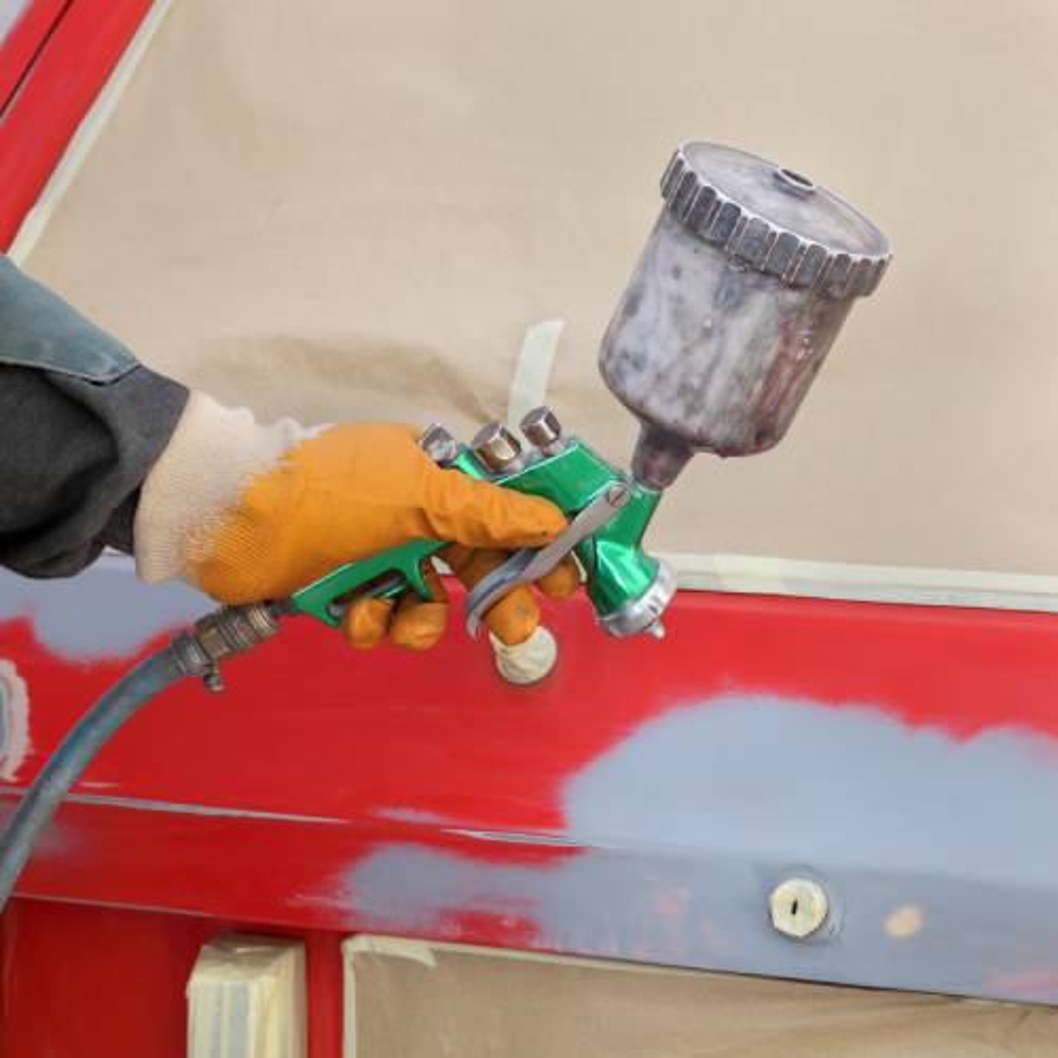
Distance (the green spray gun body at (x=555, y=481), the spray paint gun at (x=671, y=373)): 3.3 inches.
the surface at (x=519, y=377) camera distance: 52.0 inches.
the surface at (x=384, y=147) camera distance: 56.1 inches.
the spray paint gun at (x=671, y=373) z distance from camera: 43.3 inches.
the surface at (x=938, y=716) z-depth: 46.0 inches.
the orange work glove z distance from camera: 45.8 inches.
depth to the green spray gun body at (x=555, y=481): 45.4 inches.
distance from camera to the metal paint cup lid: 42.2 inches.
